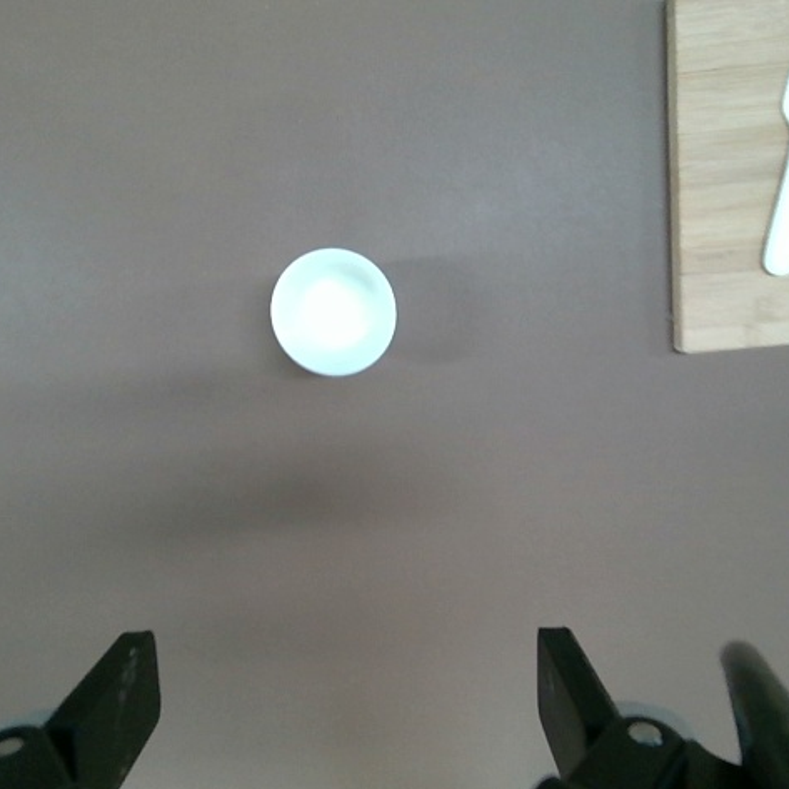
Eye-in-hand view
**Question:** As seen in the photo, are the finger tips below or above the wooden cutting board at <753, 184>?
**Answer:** Below

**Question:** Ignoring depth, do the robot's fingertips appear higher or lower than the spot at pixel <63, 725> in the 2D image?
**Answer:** Higher

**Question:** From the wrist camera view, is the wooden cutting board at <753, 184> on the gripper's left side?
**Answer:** No

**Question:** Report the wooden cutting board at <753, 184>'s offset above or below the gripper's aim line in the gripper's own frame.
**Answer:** Up 0.176 meters

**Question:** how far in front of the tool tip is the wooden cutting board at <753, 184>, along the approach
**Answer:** 0.290 meters

